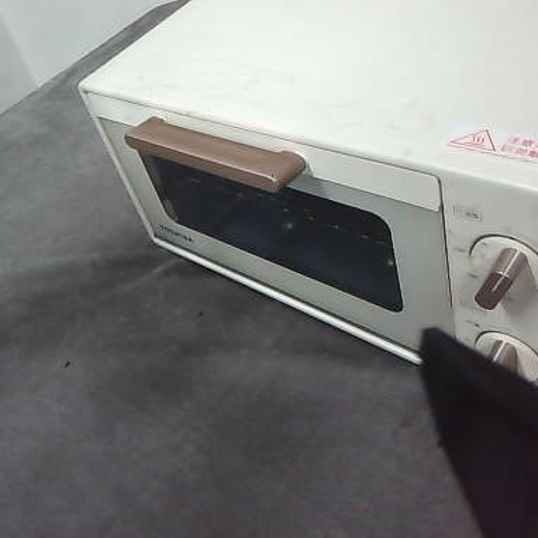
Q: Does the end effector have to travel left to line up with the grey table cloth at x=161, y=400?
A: yes
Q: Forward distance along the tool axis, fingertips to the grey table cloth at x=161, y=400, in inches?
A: 11.7 inches in the pointing direction.
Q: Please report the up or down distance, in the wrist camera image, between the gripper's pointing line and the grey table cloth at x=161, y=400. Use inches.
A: Around 9.9 inches down, I think.
